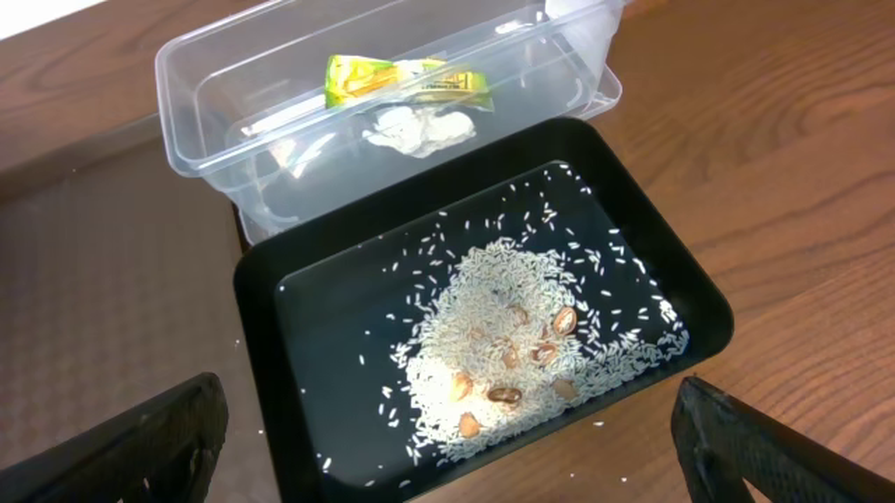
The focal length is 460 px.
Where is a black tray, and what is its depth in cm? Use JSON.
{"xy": [318, 284], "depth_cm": 33.0}
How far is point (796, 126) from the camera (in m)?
0.34
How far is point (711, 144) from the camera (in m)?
0.34
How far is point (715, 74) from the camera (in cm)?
36.6
